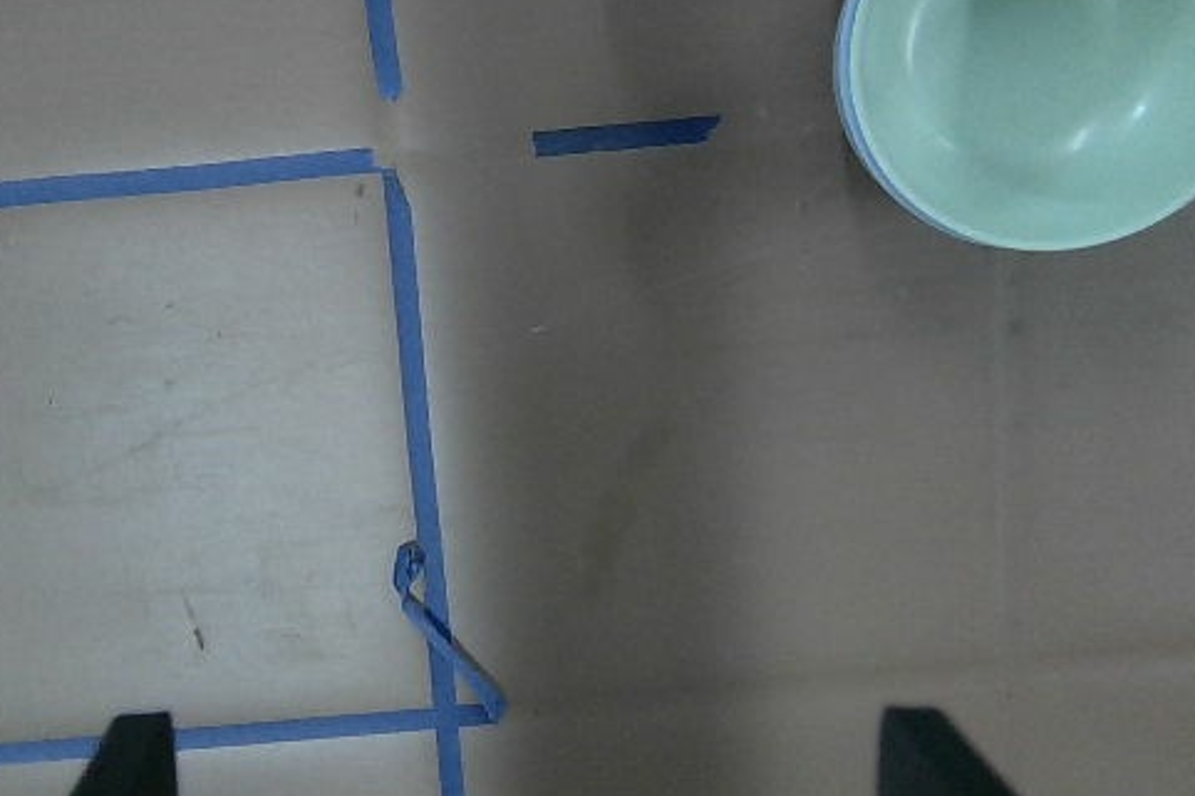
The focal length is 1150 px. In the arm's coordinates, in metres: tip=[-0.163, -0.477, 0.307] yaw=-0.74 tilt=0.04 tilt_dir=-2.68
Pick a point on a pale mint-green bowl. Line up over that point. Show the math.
Pale mint-green bowl: at (1037, 33)
Going straight down, the gripper lands at: (488, 338)
Offset right in the image ≈ 0.210 m
Offset up in the image ≈ 0.117 m
Image right, in the arm's axes = (cos(yaw), sin(yaw)) = (cos(-0.74), sin(-0.74)) = (0.738, -0.674)
Image up, in the arm's axes = (-sin(yaw), cos(yaw)) = (0.674, 0.738)
Move = offset right * image right + offset up * image up = 0.210 * (0.738, -0.674) + 0.117 * (0.674, 0.738) = (0.234, -0.055) m
New position = tip + move = (-0.163, -0.477) + (0.234, -0.055) = (0.071, -0.532) m
Distance to move = sqrt(0.234^2 + (-0.055)^2) = 0.240 m
Lined up to begin with (within 0.02 m)? 0.240 >= 0.02, so no
